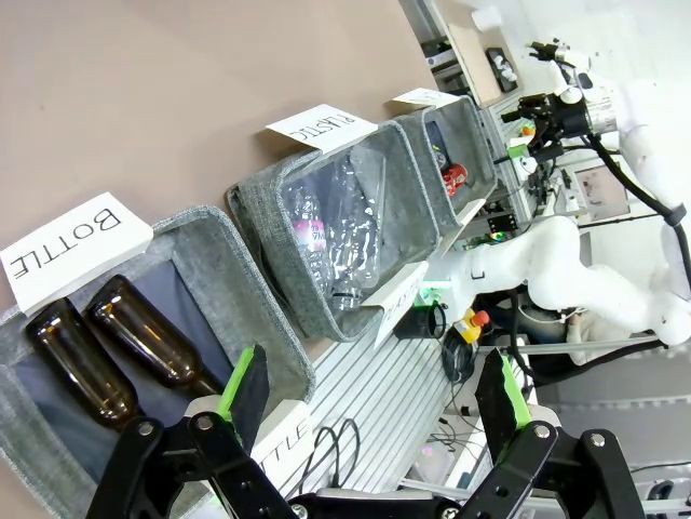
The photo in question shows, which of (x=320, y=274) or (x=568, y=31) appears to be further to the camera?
(x=568, y=31)

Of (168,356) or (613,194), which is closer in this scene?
(168,356)

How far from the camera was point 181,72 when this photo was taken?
16.68 inches

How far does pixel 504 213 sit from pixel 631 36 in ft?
6.272

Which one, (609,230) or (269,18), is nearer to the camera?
(269,18)

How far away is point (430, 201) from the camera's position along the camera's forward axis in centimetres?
67.4

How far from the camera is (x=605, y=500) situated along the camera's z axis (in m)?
0.066

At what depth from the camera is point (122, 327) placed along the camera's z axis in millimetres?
312

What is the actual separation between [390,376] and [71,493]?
2.328 feet

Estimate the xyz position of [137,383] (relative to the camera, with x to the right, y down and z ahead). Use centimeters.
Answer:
(-21.0, 11.9, 34.6)

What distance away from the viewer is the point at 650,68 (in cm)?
200.8

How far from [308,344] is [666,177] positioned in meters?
0.664

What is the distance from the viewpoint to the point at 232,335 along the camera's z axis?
422mm

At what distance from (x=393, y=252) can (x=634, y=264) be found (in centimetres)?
310.8

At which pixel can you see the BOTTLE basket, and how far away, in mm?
(205, 231), 376 mm

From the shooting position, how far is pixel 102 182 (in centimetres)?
34.8

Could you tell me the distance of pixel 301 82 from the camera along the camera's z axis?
0.575 m

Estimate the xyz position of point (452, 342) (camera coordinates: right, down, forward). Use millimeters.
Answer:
(298, 213, 1047)
